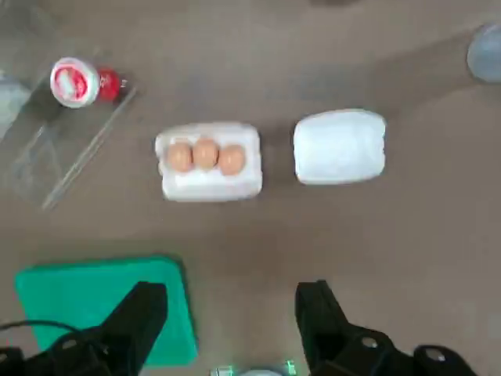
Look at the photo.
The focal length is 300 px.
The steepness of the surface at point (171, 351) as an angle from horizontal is 26 degrees.
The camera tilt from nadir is 18 degrees.
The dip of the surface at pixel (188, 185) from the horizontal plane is 14 degrees.
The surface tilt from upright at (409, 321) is 90 degrees.
